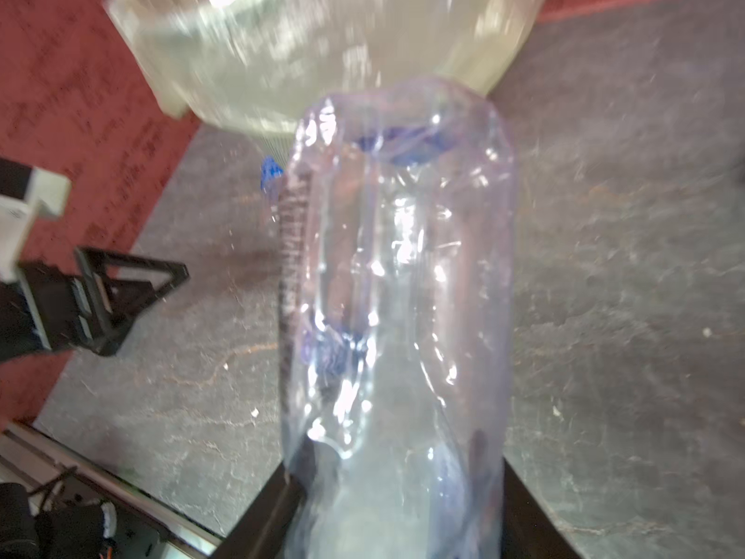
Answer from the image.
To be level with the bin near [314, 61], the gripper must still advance 4.8 in.
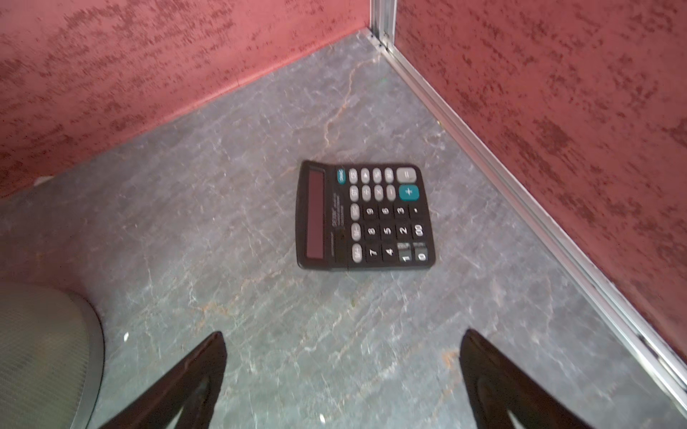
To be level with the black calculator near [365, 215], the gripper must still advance 6.8 in.
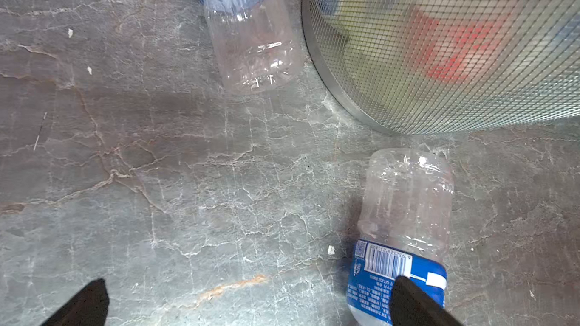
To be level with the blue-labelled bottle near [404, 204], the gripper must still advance 4.0 in.
